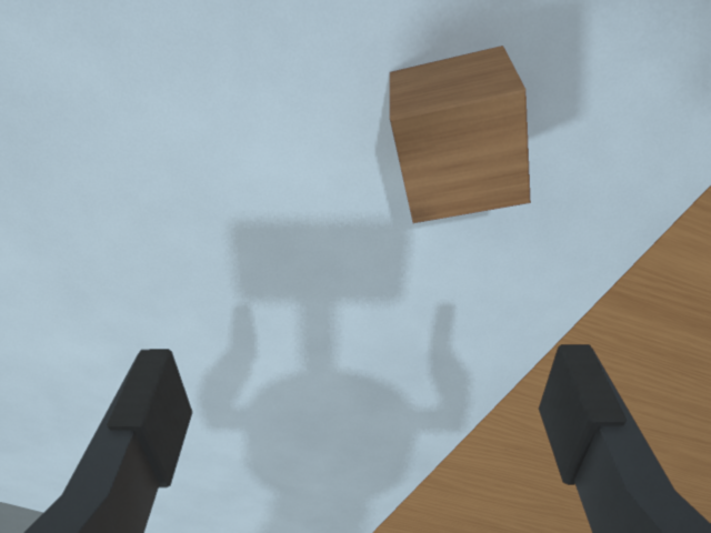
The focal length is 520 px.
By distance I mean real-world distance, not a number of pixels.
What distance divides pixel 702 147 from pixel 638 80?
0.035m

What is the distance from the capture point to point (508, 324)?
224 mm

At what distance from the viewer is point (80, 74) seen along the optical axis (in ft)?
0.528

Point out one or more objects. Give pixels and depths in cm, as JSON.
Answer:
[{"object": "block", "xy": [461, 134], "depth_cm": 13.2}]

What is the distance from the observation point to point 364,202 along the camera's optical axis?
18.7cm

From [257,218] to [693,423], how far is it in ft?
0.789

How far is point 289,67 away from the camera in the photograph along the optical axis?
0.156m

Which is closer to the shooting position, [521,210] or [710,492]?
[521,210]

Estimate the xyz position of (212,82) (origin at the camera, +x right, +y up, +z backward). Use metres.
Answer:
(-0.044, 0.057, -0.160)

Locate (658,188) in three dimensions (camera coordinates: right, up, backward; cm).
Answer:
(10.3, 2.7, -17.7)

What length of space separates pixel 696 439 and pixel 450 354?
14.8 cm

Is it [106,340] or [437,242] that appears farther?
[106,340]

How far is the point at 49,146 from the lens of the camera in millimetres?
178

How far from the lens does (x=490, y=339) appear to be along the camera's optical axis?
0.230 meters

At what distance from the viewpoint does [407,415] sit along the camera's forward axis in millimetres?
272

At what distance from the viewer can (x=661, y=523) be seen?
72mm

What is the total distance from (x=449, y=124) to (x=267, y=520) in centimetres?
32.6
